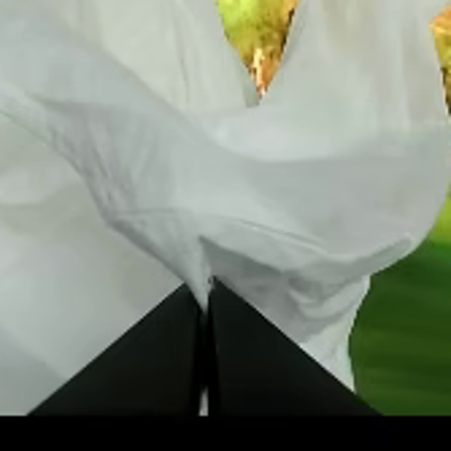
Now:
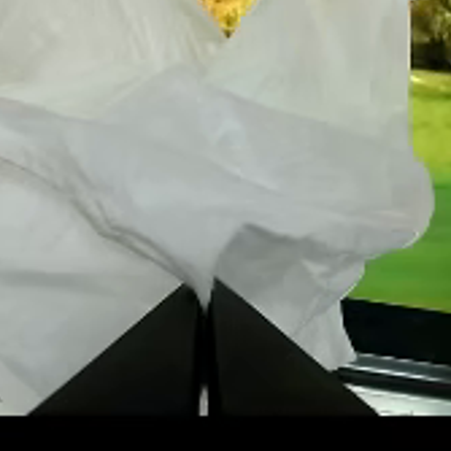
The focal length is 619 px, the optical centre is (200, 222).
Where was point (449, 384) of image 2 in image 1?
out of view
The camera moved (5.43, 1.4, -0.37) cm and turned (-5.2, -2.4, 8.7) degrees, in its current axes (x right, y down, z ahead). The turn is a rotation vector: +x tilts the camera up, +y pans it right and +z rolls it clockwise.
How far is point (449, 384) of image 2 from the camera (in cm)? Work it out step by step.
Match in image 1: out of view, so can't triangulate
Depth ≈ 40.5 cm
